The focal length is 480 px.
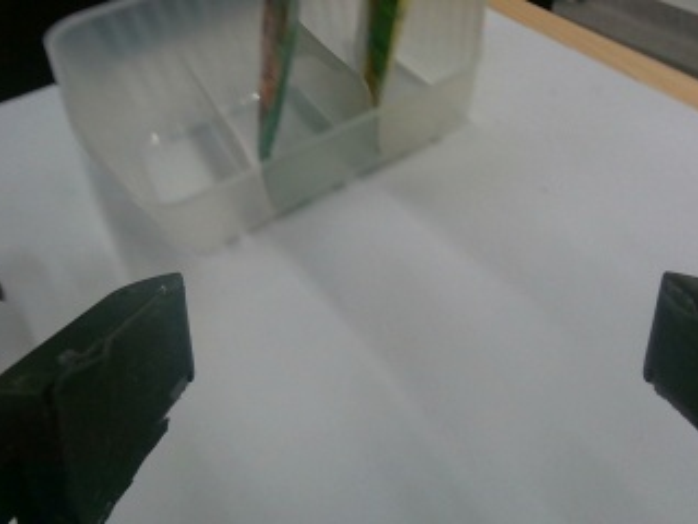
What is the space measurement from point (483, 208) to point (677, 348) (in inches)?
8.31

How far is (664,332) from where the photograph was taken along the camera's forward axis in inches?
3.06

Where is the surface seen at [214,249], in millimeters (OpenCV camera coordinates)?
(-80, -7, 289)

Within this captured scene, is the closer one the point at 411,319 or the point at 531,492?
the point at 531,492

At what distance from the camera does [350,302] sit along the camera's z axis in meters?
0.255

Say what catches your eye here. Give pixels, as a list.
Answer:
- clear container (188,164)

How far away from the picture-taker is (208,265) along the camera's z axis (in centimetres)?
28.3

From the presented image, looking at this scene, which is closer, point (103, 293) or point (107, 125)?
point (103, 293)

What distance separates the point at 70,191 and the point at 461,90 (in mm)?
277

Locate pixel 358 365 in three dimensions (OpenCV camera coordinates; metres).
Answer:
(0.005, 0.051, 0.233)

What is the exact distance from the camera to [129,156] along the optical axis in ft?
1.097

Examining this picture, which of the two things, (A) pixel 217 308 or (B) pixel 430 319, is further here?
(A) pixel 217 308

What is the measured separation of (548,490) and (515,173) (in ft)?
0.602

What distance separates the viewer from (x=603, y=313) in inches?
9.01

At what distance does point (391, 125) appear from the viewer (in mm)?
284

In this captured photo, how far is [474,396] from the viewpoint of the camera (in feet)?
0.705

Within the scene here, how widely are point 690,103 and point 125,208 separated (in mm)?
409

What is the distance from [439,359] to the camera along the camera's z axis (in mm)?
229
